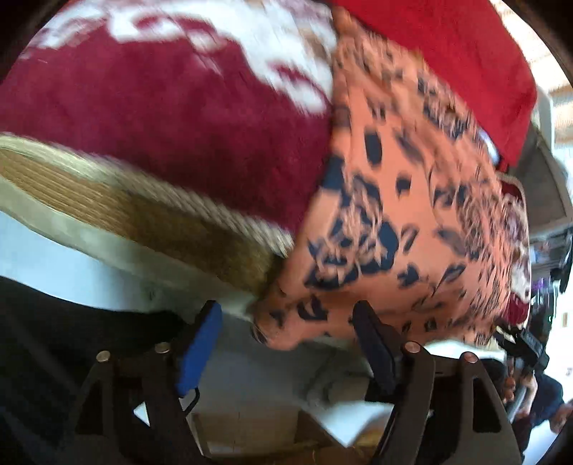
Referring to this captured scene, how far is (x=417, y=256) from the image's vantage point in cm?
12.3

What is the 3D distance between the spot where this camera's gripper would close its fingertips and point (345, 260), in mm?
46

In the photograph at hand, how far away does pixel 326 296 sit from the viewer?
115mm

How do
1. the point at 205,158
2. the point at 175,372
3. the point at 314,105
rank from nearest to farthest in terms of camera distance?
the point at 175,372 < the point at 205,158 < the point at 314,105

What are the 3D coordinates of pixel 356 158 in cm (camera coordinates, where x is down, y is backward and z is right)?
(-4.6, -10.7, 3.8)

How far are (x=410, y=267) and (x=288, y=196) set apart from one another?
0.289 feet

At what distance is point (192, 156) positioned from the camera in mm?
88

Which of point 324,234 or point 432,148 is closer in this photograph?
point 324,234

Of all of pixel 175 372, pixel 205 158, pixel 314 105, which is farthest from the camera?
pixel 314 105

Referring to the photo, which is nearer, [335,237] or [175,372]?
[175,372]

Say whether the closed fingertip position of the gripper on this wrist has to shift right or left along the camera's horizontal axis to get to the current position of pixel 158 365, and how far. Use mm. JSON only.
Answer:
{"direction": "left", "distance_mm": 45}

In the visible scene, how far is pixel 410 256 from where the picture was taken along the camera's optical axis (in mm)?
121

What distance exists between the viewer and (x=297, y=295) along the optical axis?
0.110 m

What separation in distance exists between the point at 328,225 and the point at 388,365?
6.7 cm

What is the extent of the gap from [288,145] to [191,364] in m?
0.108

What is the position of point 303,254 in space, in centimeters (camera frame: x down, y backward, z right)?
(0.5, -10.3, 0.8)

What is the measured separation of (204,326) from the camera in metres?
0.083

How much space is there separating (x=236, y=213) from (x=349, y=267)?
6.3 cm

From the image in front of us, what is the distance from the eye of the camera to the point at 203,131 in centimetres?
9.0

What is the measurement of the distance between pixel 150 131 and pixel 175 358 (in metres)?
0.099

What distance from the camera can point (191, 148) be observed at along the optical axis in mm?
87

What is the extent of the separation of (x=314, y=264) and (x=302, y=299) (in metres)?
0.020

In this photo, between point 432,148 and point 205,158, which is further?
point 432,148

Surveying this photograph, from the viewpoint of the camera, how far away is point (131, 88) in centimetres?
7.4

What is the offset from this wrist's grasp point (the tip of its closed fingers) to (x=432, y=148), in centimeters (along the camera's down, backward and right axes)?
(-11.1, -0.2, 11.6)

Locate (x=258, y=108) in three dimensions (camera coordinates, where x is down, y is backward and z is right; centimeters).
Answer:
(-7.3, -10.0, -1.5)
